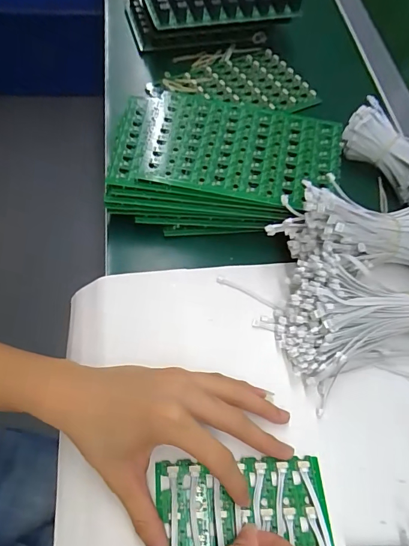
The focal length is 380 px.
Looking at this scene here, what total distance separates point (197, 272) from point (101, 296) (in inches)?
3.99

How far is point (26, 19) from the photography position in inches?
56.70

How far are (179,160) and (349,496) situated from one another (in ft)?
1.047

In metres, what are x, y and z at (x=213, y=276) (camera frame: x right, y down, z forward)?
(0.007, 0.008, 0.364)

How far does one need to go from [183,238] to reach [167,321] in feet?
0.284

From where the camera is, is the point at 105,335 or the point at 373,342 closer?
the point at 373,342

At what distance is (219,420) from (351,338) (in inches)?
4.90

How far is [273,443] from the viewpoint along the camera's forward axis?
264 mm

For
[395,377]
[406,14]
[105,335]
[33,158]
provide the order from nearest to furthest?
1. [395,377]
2. [105,335]
3. [406,14]
4. [33,158]

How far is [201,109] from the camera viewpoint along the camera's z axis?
41.7 cm

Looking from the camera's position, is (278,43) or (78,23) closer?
(278,43)

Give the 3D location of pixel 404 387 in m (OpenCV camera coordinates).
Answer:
(0.164, 0.098, 0.317)

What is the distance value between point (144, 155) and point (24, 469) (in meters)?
0.348

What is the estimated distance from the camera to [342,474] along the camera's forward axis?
0.897ft

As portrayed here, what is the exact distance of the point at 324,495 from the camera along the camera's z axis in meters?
0.259

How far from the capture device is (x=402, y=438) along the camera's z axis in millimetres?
292

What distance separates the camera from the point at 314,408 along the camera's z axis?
297 mm

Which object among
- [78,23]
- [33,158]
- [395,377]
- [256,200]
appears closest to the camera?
[395,377]

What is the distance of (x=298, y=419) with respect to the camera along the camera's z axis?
0.291 meters

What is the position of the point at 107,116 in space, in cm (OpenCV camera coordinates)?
(-13.3, -19.9, 54.3)

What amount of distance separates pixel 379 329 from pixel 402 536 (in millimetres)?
150

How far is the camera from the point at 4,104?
5.443 ft

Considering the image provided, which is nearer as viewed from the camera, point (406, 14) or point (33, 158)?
point (406, 14)
